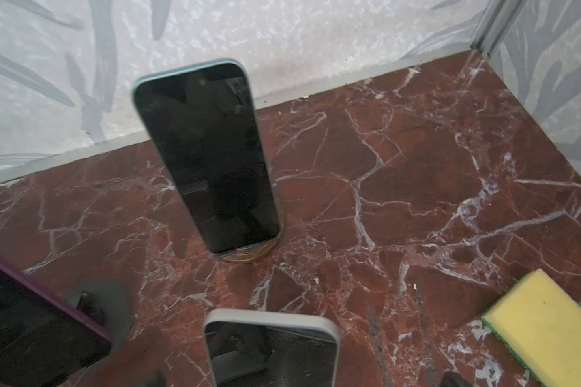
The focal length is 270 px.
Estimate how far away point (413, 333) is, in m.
0.270
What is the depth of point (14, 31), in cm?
26.9
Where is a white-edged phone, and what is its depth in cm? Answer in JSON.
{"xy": [272, 383], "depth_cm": 16.0}
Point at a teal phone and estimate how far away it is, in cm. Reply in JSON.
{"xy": [211, 156], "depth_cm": 19.7}
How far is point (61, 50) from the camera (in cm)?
29.4
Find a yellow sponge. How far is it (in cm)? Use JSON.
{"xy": [569, 356], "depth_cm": 23.9}
